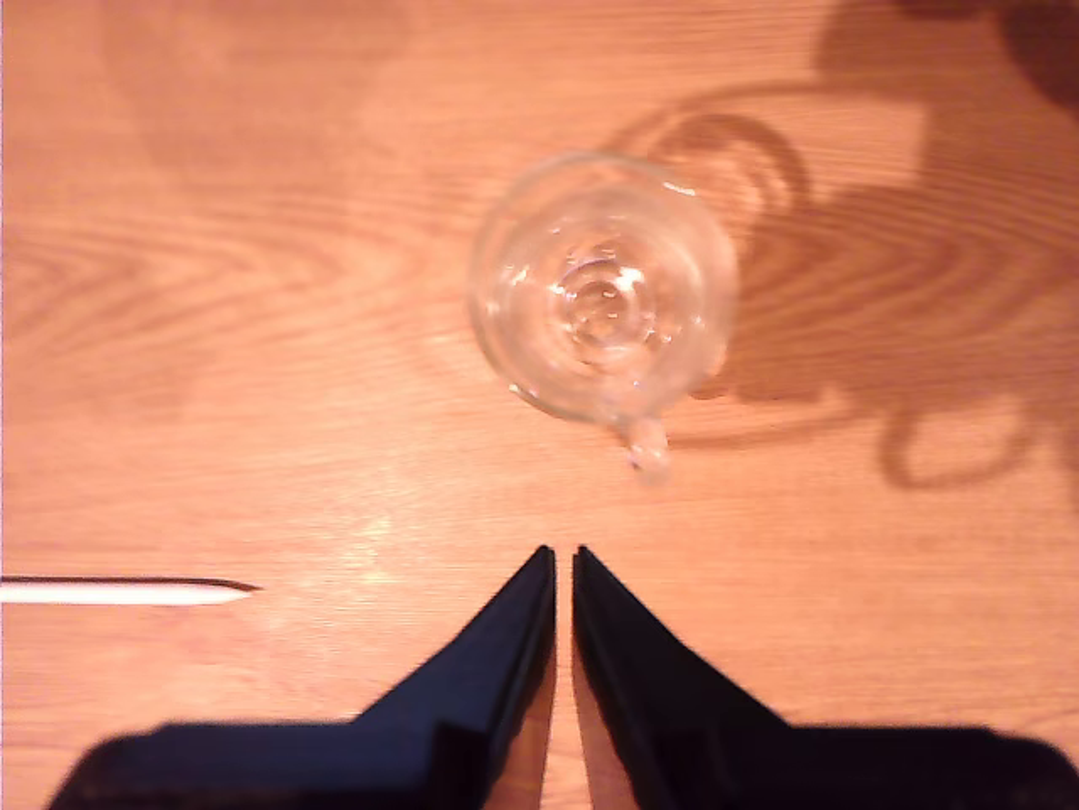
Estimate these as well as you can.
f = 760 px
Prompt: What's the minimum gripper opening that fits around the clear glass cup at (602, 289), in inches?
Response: 4 in

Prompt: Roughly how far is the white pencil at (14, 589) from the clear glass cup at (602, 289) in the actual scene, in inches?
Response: 10 in

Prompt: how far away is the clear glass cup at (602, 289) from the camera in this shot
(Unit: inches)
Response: 11 in

